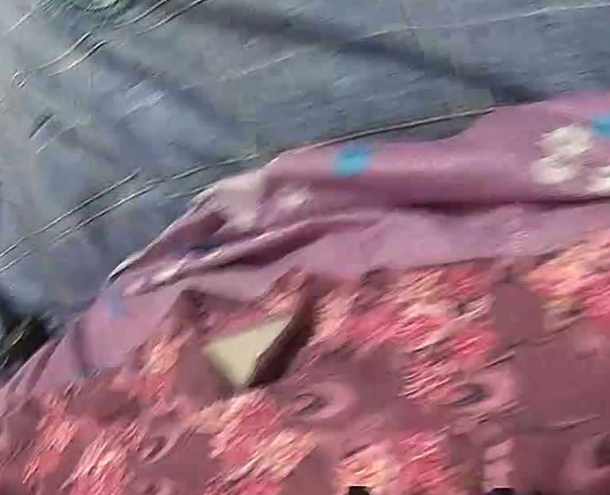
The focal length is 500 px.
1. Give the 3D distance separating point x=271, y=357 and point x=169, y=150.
22.3 centimetres
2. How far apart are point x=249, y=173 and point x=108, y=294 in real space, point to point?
18.1 centimetres
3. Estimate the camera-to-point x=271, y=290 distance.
30.7 centimetres
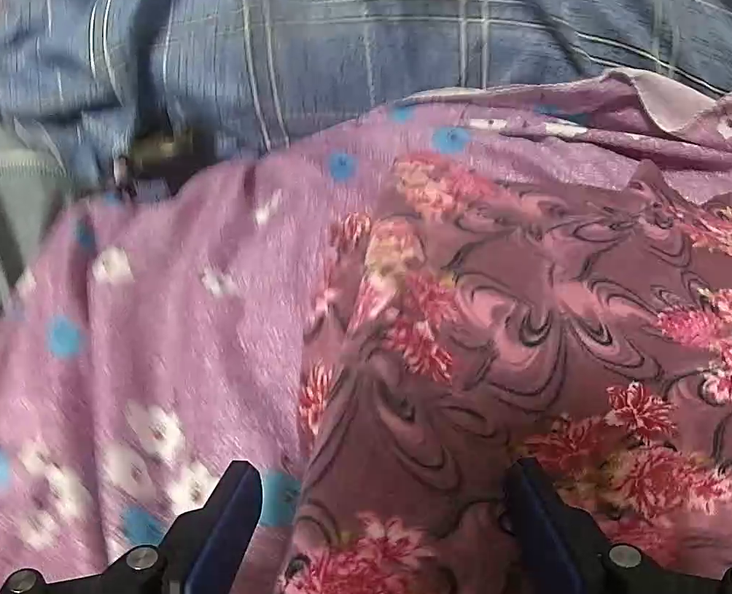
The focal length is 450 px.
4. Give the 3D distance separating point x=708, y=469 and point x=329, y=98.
29.9 centimetres
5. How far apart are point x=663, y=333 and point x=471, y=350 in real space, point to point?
7.1 centimetres
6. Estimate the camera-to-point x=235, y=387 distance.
16.0 centimetres
